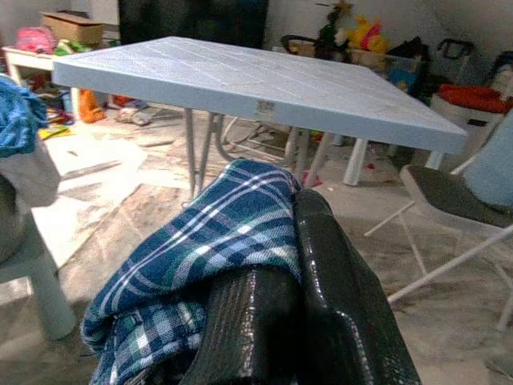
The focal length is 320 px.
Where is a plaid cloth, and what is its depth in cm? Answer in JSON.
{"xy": [143, 320], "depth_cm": 7.3}
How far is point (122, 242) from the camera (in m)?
1.23
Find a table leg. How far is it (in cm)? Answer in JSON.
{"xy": [319, 164], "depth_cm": 98.2}
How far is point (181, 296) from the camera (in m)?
0.07
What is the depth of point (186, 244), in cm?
6.9
